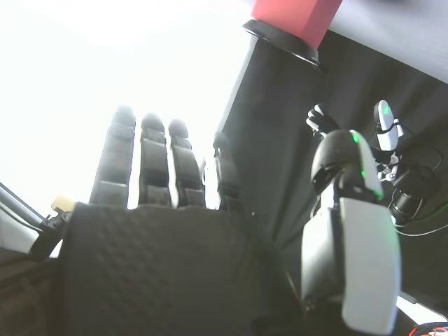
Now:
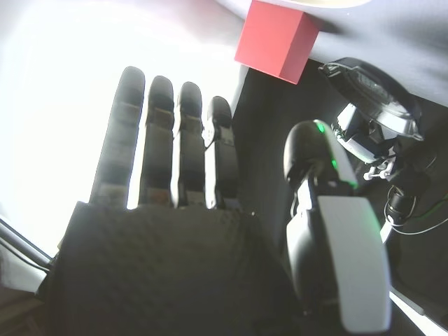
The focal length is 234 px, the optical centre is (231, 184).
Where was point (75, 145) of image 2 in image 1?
[75, 103]
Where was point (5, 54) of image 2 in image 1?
out of view
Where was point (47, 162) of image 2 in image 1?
[43, 119]
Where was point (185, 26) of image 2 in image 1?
out of view
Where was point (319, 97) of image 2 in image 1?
[334, 78]
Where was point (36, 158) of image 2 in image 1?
[31, 113]
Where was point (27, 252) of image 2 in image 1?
[20, 211]
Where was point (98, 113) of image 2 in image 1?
[100, 70]
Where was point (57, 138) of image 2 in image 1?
[55, 93]
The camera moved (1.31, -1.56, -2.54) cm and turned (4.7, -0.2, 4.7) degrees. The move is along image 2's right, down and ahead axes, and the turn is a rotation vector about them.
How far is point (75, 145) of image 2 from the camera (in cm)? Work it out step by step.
Same point in image 1: (75, 103)
Lens distortion: small
Without the rotation = (75, 103) rotated by (-4.7, 0.2, -4.7) degrees = (74, 137)
Parallax in y = 137 - 145 = -8 px, too small to triangulate
Estimated depth ≈ 51.1 cm
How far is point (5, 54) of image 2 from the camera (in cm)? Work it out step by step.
Same point in image 1: out of view, so can't triangulate
Estimated depth ≈ 41.2 cm
